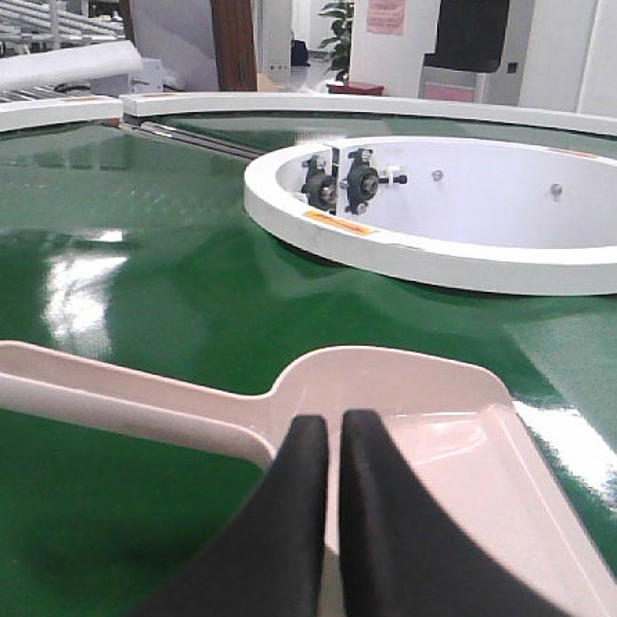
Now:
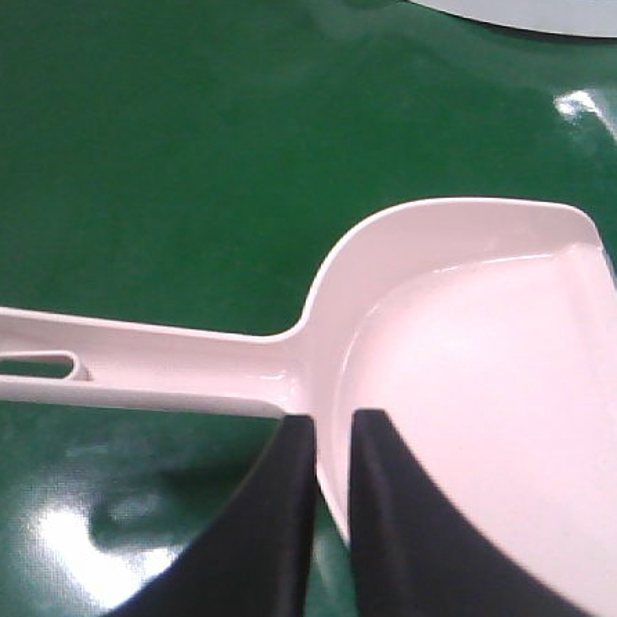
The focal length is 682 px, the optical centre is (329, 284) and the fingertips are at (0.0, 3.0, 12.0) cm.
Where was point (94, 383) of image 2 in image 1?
[105, 398]
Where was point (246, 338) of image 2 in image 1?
[225, 393]
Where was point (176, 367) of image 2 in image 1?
[167, 407]
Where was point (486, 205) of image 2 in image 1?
[418, 358]
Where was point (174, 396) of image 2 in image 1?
[165, 418]
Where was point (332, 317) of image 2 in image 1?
[297, 403]
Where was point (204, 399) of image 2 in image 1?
[187, 422]
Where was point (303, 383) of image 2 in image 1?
[271, 438]
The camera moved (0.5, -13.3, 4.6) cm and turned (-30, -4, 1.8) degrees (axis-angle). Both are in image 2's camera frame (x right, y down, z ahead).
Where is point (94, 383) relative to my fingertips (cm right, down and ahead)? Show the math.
In image 1: (105, 398)
Lens distortion: small
With the camera's turn undone = (105, 398) rotated by (30, 4, -1.8) degrees = (146, 37)
Parallax in y = 37 - 383 = -346 px
Pixels from centre = 37 - 284 = -247 px
Depth = (focal length × move down - pixels from centre × move ahead) / parallax = (682 × (-13.3) - (-247) × 4.6) / (-346) = (-9070.6 - (-1136.2)) / (-346) = -7934.4 / (-346) = 22.9 cm
Right of the camera = (x - centre x) × depth / focal length = (94 - 329) × 22.9 / 682 = -7.9 cm
Down from the camera = (y - centre y) × depth / focal length = (383 - 284) × 22.9 / 682 = 3.3 cm
From the fingertips = (right, down, depth) - fingertips = (-7.9, 3.3, 22.9) - (0.0, 3.0, 12.0) = (-7.9, 0.3, 10.9) cm
Between the fingers? no
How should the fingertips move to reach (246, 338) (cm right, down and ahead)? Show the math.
In image 1: (225, 393)
Lens distortion: small
With the camera's turn undone = (225, 393) rotated by (30, 4, -1.8) degrees = (268, 27)
Parallax in y = 27 - 338 = -311 px
Pixels from centre = 27 - 284 = -257 px
Depth = (focal length × move down - pixels from centre × move ahead) / parallax = (682 × (-13.3) - (-257) × 4.6) / (-311) = (-9070.6 - (-1182.2)) / (-311) = -7888.4 / (-311) = 25.4 cm
Right of the camera = (x - centre x) × depth / focal length = (246 - 329) × 25.4 / 682 = -3.1 cm
Down from the camera = (y - centre y) × depth / focal length = (338 - 284) × 25.4 / 682 = 2.0 cm
From the fingertips = (right, down, depth) - fingertips = (-3.1, 2.0, 25.4) - (0.0, 3.0, 12.0) = (-3.1, -1.0, 13.4) cm
Between the fingers? no
